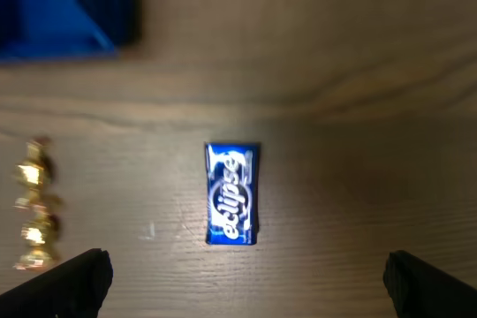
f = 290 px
> Work out how long the blue candy pack at pixel (230, 204) is.
A) 0.9 inches B) 1.7 inches C) 0.5 inches D) 3.0 inches
D
> teleop here, will the blue candy pack at pixel (230, 204) fit between the pads at 0.6 inches open?
A) Yes B) No
B
